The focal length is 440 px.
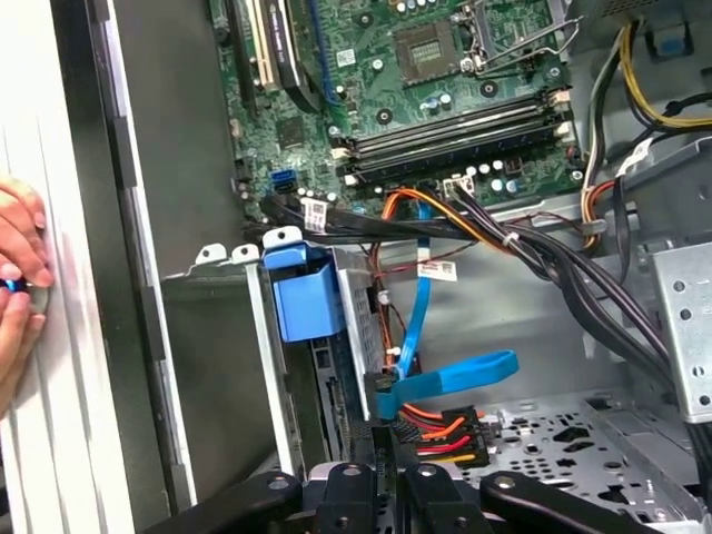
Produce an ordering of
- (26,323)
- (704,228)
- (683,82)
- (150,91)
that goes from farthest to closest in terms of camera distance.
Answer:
(26,323)
(683,82)
(150,91)
(704,228)

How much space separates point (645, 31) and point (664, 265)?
0.747ft

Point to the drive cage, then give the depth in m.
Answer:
(213, 259), 0.194 m

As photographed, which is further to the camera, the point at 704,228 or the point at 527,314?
the point at 527,314

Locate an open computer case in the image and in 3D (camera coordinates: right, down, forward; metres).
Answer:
[112, 167], at (-0.102, -0.045, 0.187)

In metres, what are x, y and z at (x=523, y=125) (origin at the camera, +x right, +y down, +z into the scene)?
(0.116, -0.100, 0.299)

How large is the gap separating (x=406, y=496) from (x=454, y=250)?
0.594 ft

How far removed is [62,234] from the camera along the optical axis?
401 mm

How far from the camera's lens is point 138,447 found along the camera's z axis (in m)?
0.182

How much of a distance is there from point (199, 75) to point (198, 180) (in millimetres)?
90

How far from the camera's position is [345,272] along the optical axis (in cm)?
19.4

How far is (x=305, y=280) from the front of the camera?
18.6 cm

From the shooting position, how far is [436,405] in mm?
329

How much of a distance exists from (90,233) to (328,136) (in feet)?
0.627

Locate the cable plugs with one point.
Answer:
(451, 427)

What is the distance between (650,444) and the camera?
23.0cm

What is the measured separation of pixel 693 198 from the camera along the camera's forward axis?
0.182 metres

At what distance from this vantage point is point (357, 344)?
0.193 m

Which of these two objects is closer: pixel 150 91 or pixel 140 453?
pixel 140 453

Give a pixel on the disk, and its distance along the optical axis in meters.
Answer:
(304,298), 0.186 meters

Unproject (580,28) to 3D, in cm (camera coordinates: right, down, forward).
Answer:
(14.3, -15.4, 27.6)
